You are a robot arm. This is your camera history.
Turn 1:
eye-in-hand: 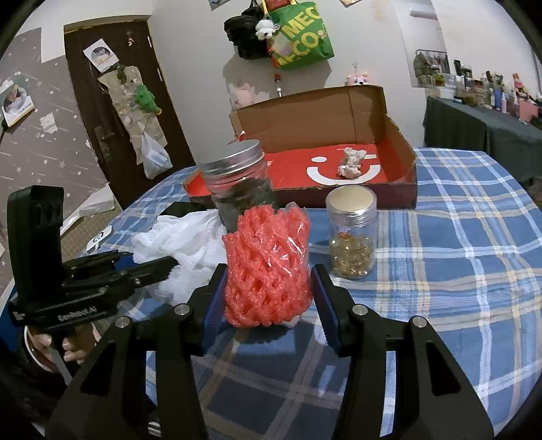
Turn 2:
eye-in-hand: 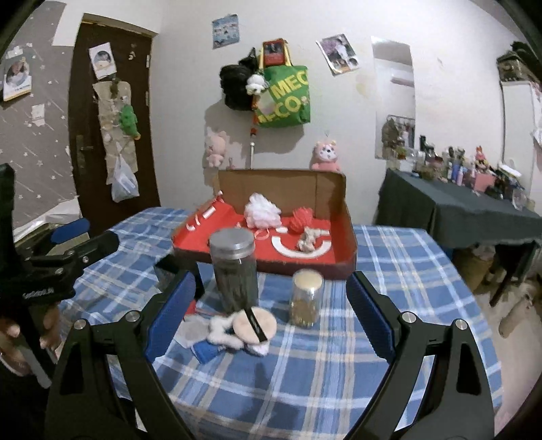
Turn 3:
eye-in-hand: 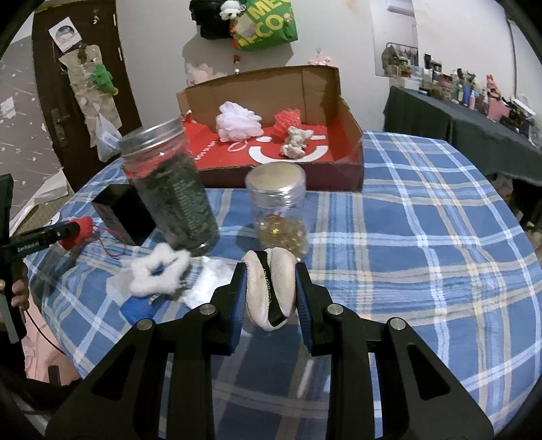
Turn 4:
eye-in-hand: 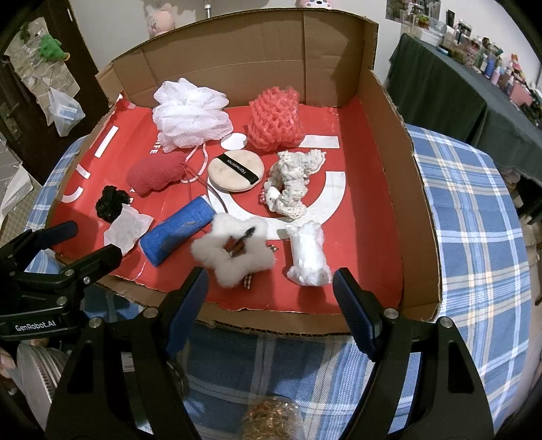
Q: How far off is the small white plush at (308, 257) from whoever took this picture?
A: 13.7 cm.
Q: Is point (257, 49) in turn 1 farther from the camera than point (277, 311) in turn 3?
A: Yes.
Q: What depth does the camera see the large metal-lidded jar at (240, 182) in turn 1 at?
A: 16.1 cm.
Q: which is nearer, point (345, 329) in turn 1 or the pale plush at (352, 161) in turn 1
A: Point (345, 329) in turn 1.
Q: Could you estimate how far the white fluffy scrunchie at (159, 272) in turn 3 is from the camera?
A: 16.6 cm.
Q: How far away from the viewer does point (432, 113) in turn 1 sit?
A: 78.8 cm.
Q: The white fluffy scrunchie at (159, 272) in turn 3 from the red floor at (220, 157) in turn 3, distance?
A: 24.2 cm.
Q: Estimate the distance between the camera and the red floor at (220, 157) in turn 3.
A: 35.2 cm.
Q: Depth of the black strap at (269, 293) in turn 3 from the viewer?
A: 10.7 cm.
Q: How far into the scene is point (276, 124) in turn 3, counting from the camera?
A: 36.0 cm.
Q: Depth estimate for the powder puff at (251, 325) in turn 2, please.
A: 22.9 cm.
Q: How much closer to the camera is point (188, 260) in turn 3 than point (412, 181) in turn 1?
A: 2.6 cm.
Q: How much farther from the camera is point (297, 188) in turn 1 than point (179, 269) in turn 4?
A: 9.4 cm.
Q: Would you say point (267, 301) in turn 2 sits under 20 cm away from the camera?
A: No.
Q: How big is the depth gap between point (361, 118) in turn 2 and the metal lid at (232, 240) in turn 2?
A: 89.7 cm.
